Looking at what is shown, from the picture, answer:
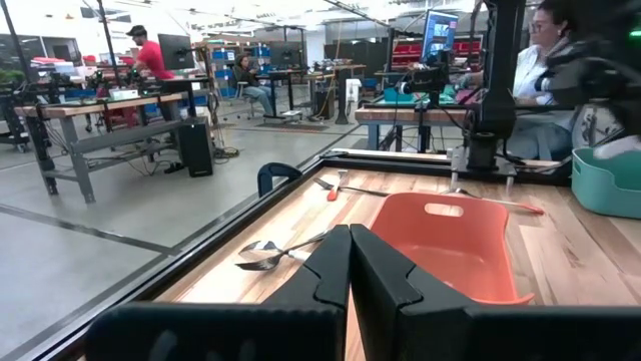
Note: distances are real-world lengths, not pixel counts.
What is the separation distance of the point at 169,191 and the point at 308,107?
3417mm

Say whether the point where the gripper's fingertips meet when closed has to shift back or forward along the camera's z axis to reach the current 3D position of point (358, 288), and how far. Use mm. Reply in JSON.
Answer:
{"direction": "back", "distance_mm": 23}

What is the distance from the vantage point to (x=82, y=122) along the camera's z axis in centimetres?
375.6

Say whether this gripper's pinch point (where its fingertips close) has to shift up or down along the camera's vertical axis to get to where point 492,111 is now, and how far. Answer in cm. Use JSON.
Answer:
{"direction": "up", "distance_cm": 15.9}

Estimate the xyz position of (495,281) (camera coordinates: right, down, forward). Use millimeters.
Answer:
(196, 111, 366)

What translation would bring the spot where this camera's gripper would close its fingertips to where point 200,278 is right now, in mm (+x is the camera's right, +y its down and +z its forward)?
(-162, 100, 294)

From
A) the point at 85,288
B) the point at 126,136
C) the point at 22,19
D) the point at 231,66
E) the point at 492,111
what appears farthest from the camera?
the point at 231,66

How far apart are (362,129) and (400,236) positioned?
472.8 centimetres

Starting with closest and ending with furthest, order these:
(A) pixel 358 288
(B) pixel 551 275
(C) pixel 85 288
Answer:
(A) pixel 358 288
(B) pixel 551 275
(C) pixel 85 288

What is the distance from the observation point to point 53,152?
346.7 centimetres

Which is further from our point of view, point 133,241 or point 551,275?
point 133,241

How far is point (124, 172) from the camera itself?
375.0cm

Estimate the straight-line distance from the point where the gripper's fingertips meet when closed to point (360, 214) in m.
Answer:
0.454

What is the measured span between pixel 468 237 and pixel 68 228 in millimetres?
3041

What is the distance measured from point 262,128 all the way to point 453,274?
5345 millimetres

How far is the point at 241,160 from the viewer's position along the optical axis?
4.053 m

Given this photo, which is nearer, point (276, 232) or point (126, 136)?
point (276, 232)

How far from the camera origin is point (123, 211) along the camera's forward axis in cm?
276.3

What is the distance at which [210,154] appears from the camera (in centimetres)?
356.6

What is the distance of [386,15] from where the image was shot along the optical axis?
5018 millimetres

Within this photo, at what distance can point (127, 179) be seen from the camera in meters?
3.519

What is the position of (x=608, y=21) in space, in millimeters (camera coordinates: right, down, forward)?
(328, -185, 369)

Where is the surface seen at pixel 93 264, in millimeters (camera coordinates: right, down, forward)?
(-1442, 510, 2023)

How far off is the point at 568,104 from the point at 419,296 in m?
0.455

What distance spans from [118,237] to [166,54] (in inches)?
76.59

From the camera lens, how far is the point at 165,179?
3479 mm

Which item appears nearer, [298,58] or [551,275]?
[551,275]
